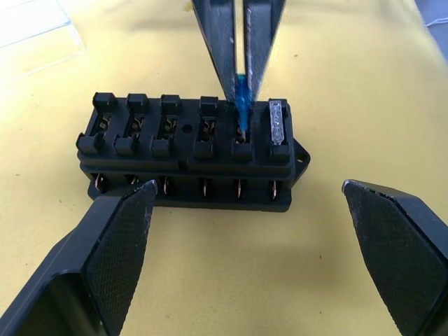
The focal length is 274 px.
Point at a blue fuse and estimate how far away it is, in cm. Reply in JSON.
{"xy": [241, 105], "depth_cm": 10.6}
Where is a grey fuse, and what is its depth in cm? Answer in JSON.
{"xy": [278, 121], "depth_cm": 10.8}
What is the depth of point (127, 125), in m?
0.116
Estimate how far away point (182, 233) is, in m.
0.116
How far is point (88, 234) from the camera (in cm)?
6.3
